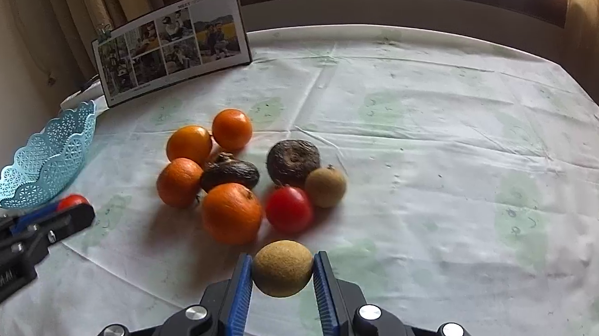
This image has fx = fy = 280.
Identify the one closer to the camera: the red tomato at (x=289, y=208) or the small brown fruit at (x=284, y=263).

The small brown fruit is closest.

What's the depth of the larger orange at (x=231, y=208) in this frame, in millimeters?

About 155 mm from the camera.

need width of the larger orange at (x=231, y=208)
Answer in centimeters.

I'd estimate 3.6 cm.

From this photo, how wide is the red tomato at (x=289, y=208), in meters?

Around 0.027 m across.

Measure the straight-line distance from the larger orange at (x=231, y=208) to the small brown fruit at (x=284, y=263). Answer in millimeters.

Around 59 mm, point to point.

